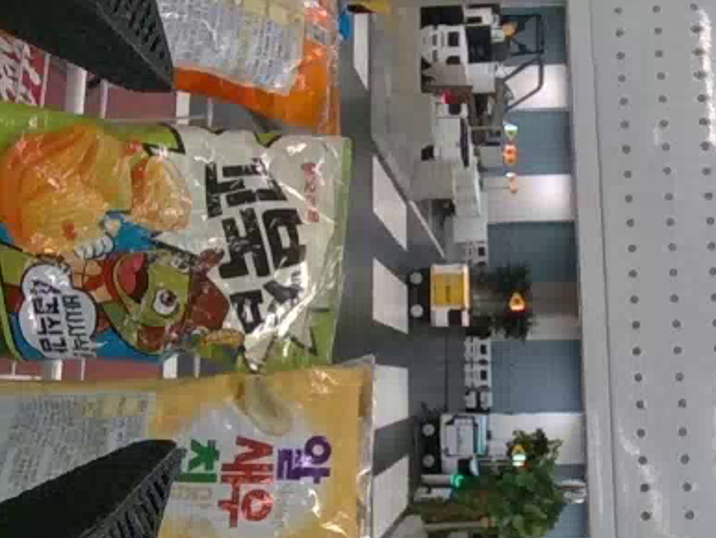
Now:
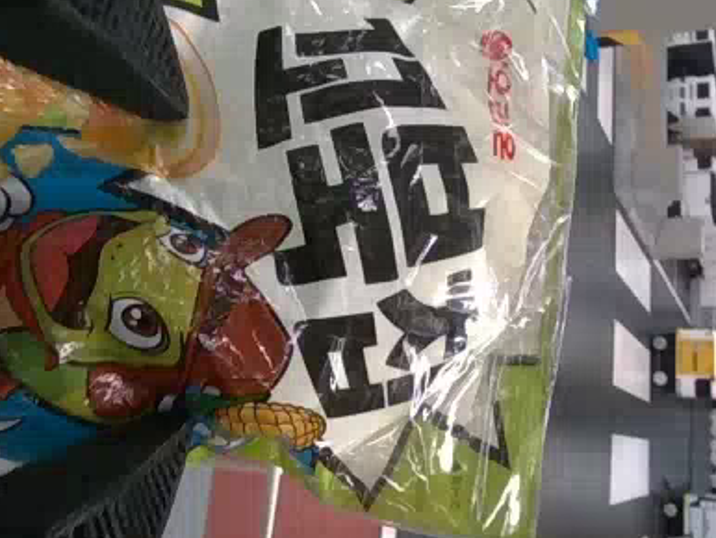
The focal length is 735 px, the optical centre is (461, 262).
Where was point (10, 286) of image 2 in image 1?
[107, 283]
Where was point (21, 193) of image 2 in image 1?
[109, 242]
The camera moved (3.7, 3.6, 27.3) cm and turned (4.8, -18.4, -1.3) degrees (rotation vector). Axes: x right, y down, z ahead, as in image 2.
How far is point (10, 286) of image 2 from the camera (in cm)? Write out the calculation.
Same point in image 1: (107, 283)
Lens distortion: small
With the camera's turn undone = (107, 283) rotated by (-4.8, 18.4, 1.3) degrees = (365, 336)
Disparity in x = 365 - 10 = 355 px
Pixels from centre = 365 - 461 = -96 px
Depth = (focal length · move right - pixels from centre · move ahead) / disparity = (735 · 3.7 - (-96) · 27.3) / 355 = (2719.5 - (-2620.8)) / 355 = 5340.3 / 355 = 15.0 cm
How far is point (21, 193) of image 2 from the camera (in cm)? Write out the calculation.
Same point in image 1: (109, 242)
Lens distortion: small
With the camera's turn undone = (109, 242) rotated by (-4.8, 18.4, 1.3) degrees = (368, 298)
Disparity in x = 368 - 21 = 347 px
Pixels from centre = 368 - 461 = -93 px
Depth = (focal length · move right - pixels from centre · move ahead) / disparity = (735 · 3.7 - (-93) · 27.3) / 347 = (2719.5 - (-2538.9)) / 347 = 5258.4 / 347 = 15.2 cm
